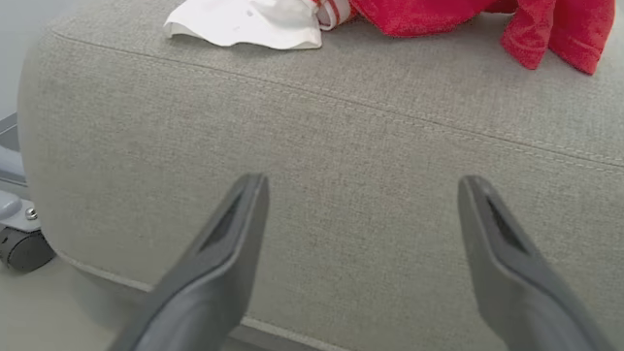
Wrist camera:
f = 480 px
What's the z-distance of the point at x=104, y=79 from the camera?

35.5 centimeters

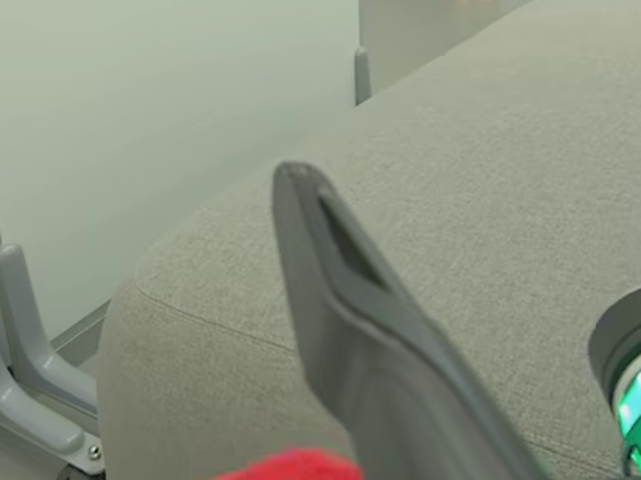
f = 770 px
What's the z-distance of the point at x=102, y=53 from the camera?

92.1 centimeters

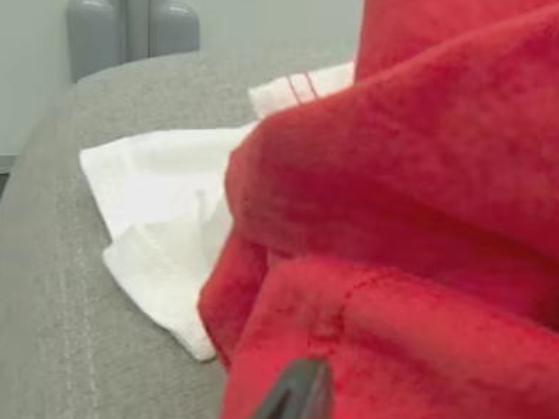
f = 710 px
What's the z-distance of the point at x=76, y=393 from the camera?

23.2 centimeters

